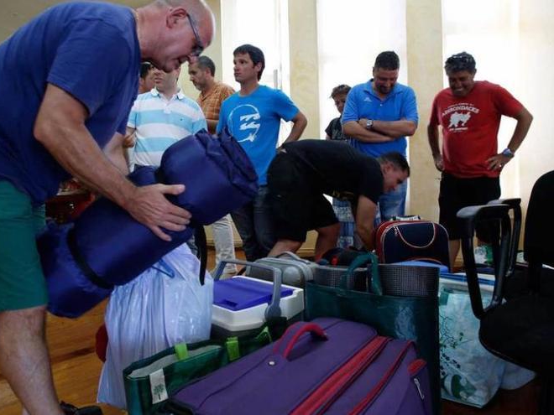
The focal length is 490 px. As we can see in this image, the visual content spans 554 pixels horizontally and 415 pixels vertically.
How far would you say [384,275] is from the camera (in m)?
1.32

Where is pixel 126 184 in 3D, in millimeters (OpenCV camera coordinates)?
(-307, -46, 992)

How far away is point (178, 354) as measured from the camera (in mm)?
1038

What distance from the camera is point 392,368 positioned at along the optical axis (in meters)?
1.04

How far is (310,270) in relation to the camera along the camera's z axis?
1607mm

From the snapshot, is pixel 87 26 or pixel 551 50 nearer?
pixel 87 26

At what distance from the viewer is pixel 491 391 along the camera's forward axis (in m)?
1.48

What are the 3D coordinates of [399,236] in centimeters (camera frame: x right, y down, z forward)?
(51, 12, 205)

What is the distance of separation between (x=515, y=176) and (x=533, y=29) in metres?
1.07

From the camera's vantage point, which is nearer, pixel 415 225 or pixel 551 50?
pixel 415 225

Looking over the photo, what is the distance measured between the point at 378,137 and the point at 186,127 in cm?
115

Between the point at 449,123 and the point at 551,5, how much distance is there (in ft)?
4.68

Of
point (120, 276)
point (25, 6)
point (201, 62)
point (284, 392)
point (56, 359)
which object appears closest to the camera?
point (284, 392)

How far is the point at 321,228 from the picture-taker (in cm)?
242

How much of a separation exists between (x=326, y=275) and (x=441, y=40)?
118 inches

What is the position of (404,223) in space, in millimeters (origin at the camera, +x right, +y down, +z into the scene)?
(537, 67, 2087)

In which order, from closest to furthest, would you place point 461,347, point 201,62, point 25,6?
point 461,347 < point 201,62 < point 25,6

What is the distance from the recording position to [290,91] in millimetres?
4121

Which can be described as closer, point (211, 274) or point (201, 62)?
point (211, 274)

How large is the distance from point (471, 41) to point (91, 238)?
3.63 meters

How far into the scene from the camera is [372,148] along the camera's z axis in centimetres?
300

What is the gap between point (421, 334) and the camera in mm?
1259

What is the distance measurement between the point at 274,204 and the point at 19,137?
4.49 feet
